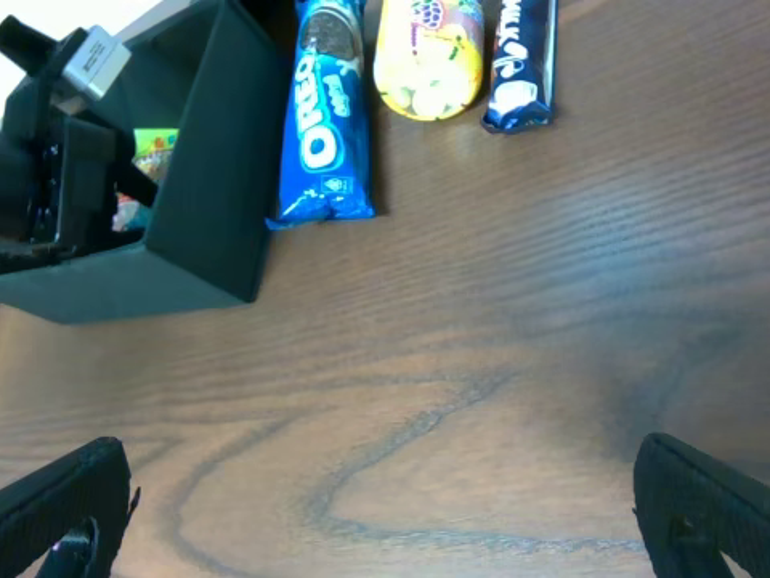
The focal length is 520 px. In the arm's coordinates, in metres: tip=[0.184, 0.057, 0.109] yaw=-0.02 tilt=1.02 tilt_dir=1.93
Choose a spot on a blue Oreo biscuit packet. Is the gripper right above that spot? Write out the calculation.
Blue Oreo biscuit packet: at (326, 162)
Where the gripper would land: (547, 520)
Error right in the image ≈ -0.083 m
Error up in the image ≈ 0.175 m
Image right, in the arm's axes = (cos(yaw), sin(yaw)) = (cos(-0.02), sin(-0.02)) = (1.000, -0.020)
Image up, in the arm's axes = (-sin(yaw), cos(yaw)) = (0.020, 1.000)
Move = error right × image right + error up × image up = -0.083 × (1.000, -0.020) + 0.175 × (0.020, 1.000) = (-0.080, 0.177) m
Target = tip + move = (0.184, 0.057) + (-0.080, 0.177) = (0.104, 0.234) m
Distance to move = √((-0.080)² + 0.177²) = 0.194 m
Lined up (within 0.02 m)? 0.194 ≥ 0.02, so no
